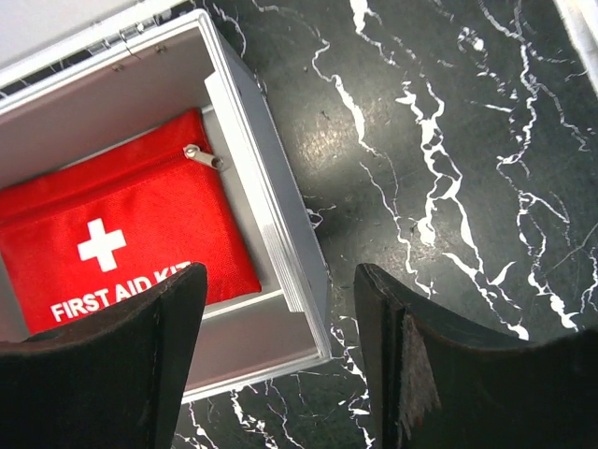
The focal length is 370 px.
What's the left-right separation from the fingertips to the first-aid case at pixel (90, 93) (inches)? No need to be exact. Use signs: + is right. -4
